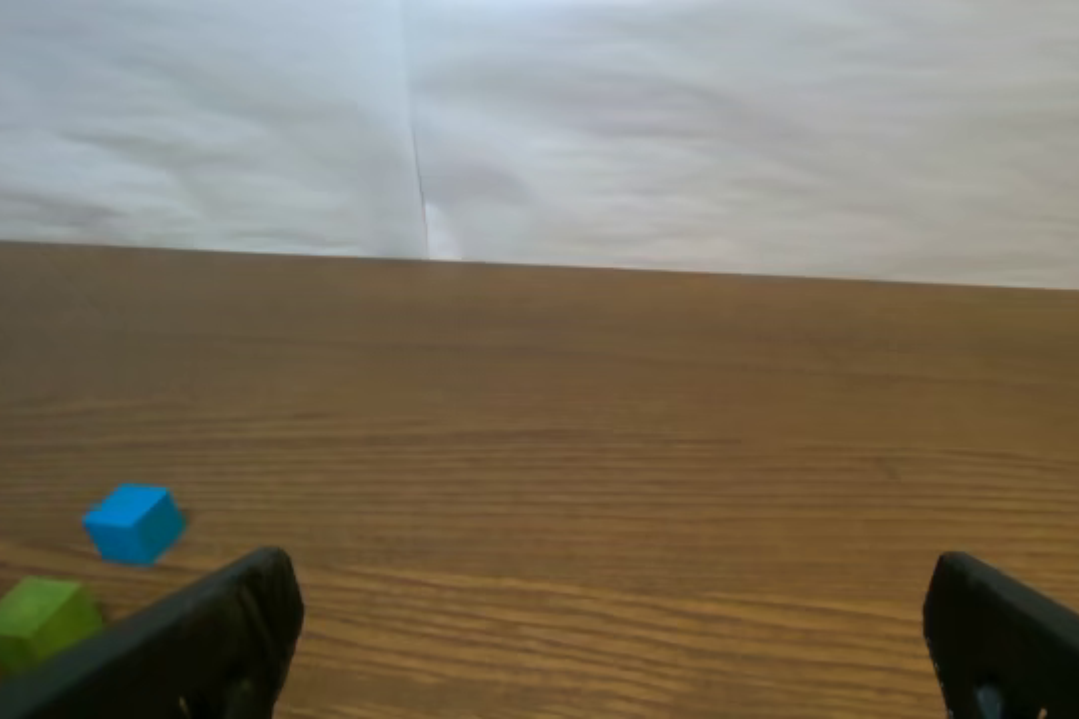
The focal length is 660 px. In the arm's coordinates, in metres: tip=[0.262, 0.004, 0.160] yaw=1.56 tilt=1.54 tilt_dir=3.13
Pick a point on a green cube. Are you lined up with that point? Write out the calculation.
Green cube: pixel (32, 620)
Spot straight below the gripper: below the picture
Offset right in the picture ≈ -0.229 m
Offset up in the picture ≈ 0.099 m
Picture right, in the arm's axes = (cos(yaw), sin(yaw)) = (cos(1.56), sin(1.56)) = (0.011, 1.000)
Picture up, in the arm's axes = (-sin(yaw), cos(yaw)) = (-1.000, 0.011)
Move = offset right × picture right + offset up × picture up = -0.229 × (0.011, 1.000) + 0.099 × (-1.000, 0.011) = (-0.102, -0.228) m
Target = tip + move = (0.262, 0.004) + (-0.102, -0.228) = (0.160, -0.224) m
Distance to move = √((-0.102)² + (-0.228)²) = 0.250 m
Lined up (within 0.02 m)? 0.250 ≥ 0.02, so no
